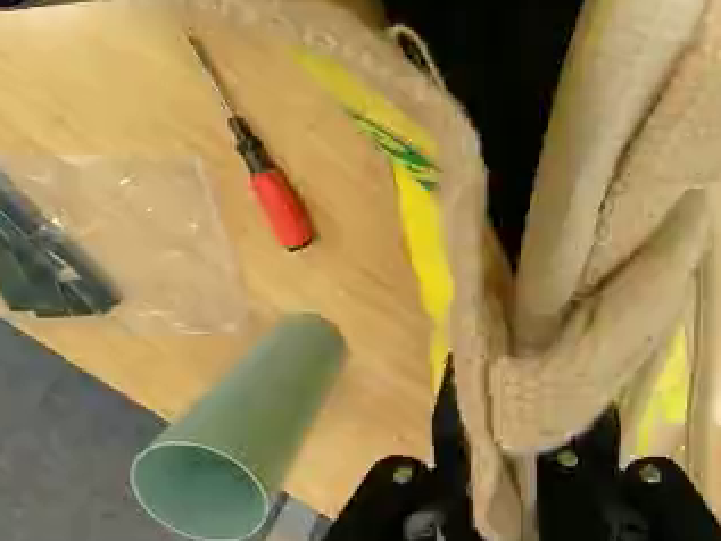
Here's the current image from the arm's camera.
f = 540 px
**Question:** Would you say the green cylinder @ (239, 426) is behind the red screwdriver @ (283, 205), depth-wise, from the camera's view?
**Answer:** No.

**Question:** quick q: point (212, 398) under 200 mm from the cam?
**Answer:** No.

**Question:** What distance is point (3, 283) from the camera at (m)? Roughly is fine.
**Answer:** ~0.61 m.

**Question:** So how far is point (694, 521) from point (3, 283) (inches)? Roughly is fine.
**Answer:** ~25 in.

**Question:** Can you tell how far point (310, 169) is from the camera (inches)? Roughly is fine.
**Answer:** ~18 in.

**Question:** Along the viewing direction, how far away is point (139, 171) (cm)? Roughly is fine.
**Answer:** ~52 cm.

